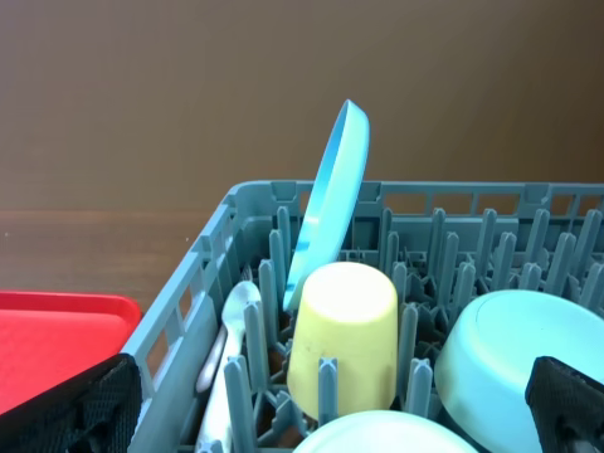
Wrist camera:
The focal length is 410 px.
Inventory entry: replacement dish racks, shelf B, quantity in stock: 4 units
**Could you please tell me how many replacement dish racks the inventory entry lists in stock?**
The entry lists 4 units in stock.

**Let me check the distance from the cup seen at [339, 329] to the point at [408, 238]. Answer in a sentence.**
The distance is about 271 millimeters.

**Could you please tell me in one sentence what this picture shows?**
A grey-blue dish rack holds an upside-down yellow cup, pale turquoise dishes and some white utensils, with a red tray beside it on a wooden surface.

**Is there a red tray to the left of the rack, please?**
Yes, there is a red tray to the left of the rack.

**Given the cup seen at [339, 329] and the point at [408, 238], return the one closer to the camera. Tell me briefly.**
Looks like the cup seen at [339, 329].

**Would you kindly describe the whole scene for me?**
A grey-blue rack with upright prongs stands on a wooden surface, holding a yellow cup, several pale turquoise dishes and white utensils. Part of a red tray is visible on the left, and a plain brown wall is behind. Black gripper fingers show at the lower left and right edges.

